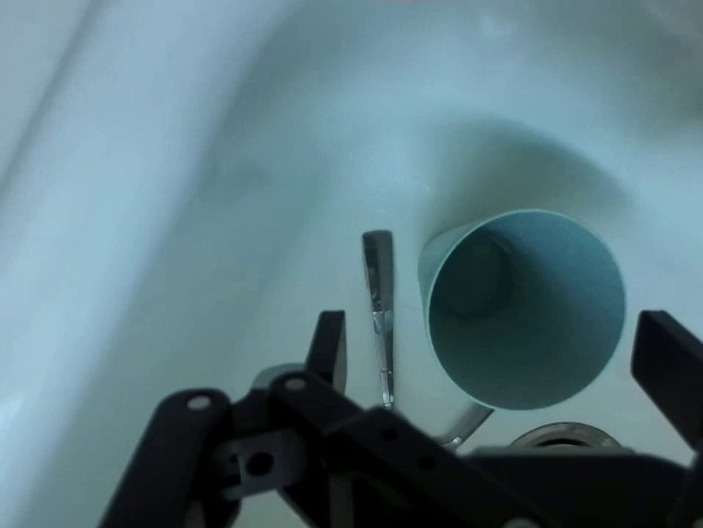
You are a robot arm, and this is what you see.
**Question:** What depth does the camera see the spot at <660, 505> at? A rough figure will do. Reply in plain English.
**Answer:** Its depth is about 8 centimeters.

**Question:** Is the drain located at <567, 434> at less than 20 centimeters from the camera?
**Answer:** No

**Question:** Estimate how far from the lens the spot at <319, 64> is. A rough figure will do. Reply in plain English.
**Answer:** About 31 centimeters from the camera.

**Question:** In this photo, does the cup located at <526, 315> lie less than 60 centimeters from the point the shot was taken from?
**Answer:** Yes

